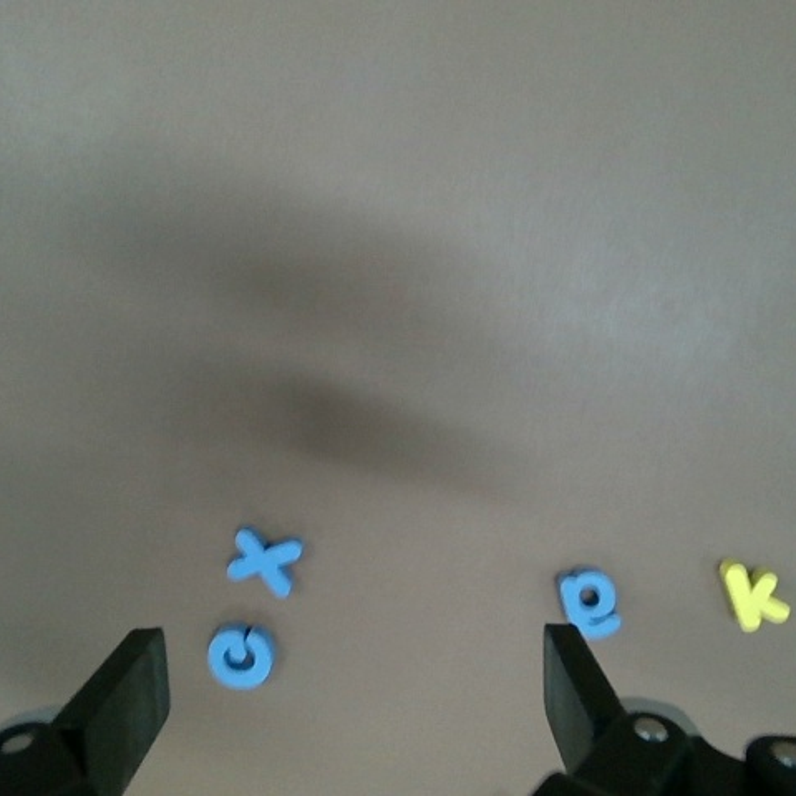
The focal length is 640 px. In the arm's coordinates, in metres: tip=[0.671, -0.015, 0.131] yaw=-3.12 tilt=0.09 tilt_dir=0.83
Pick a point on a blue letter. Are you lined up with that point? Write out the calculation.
Blue letter: at (591, 601)
Where the gripper would land: (390, 476)
Gap right in the picture ≈ 0.094 m
Gap up in the picture ≈ -0.060 m
Picture right, in the arm's axes = (cos(yaw), sin(yaw)) = (cos(-3.12), sin(-3.12)) = (-1.000, -0.022)
Picture up, in the arm's axes = (-sin(yaw), cos(yaw)) = (0.022, -1.000)
Move = gap right × picture right + gap up × picture up = 0.094 × (-1.000, -0.022) + (-0.060) × (0.022, -1.000) = (-0.095, 0.058) m
Target = tip + move = (0.671, -0.015) + (-0.095, 0.058) = (0.576, 0.043) m
Length of the move = √((-0.095)² + 0.058²) = 0.111 m
Lined up (within 0.02 m)? 0.111 ≥ 0.02, so no
